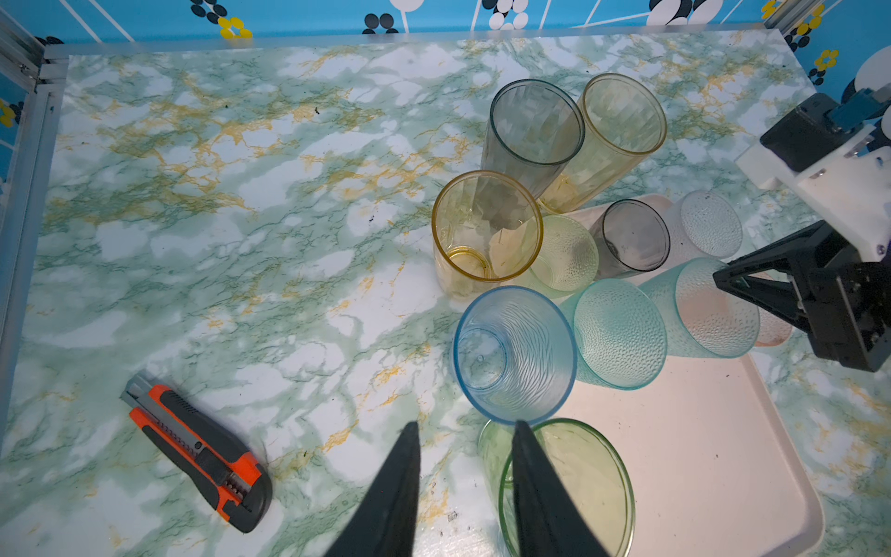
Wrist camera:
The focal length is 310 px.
1. longest dimension the box cutter
I'd say 164 millimeters.
2. Can you tell how far the box cutter is from the camera?
Depth: 264 millimeters.
